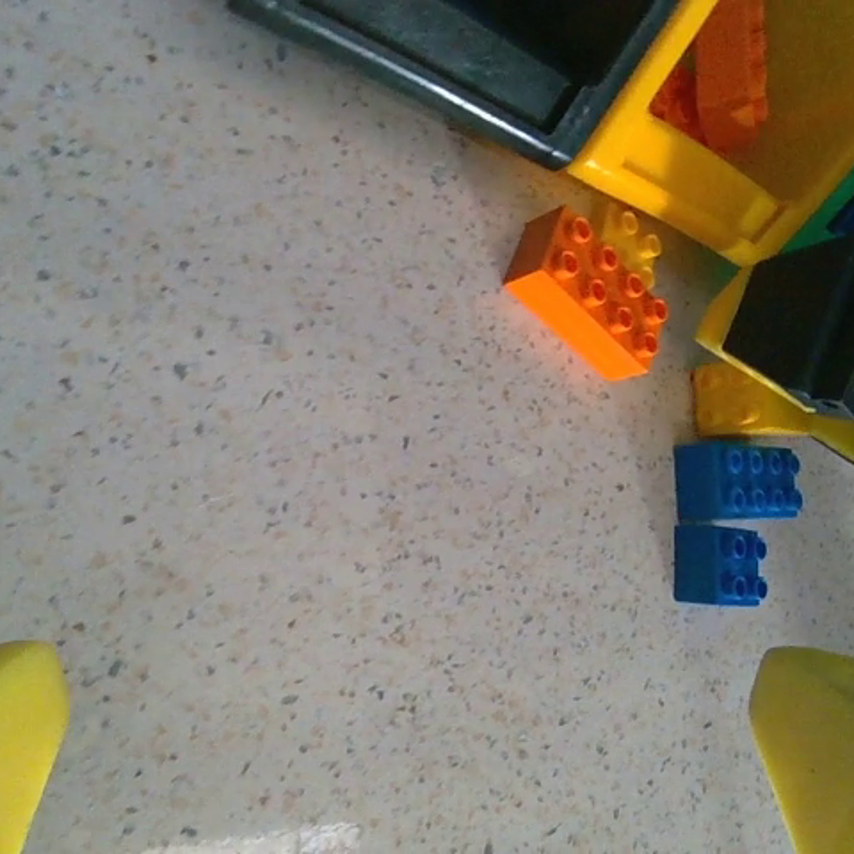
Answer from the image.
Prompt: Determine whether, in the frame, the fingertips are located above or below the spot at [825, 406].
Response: below

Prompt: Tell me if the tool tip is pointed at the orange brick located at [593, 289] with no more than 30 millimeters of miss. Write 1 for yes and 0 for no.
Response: 0

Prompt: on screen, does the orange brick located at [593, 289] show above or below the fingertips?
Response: above

